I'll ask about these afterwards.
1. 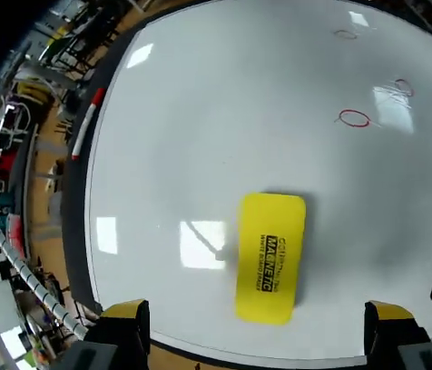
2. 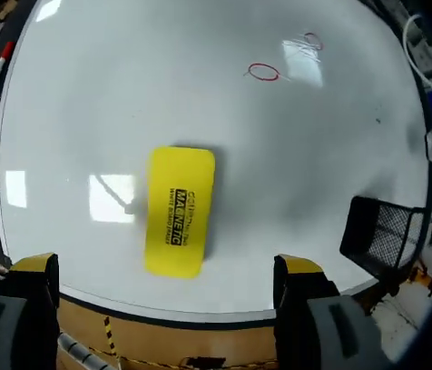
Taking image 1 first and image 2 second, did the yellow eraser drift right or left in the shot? Left
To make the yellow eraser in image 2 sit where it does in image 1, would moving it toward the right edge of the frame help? Yes
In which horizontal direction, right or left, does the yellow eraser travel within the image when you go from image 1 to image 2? Left
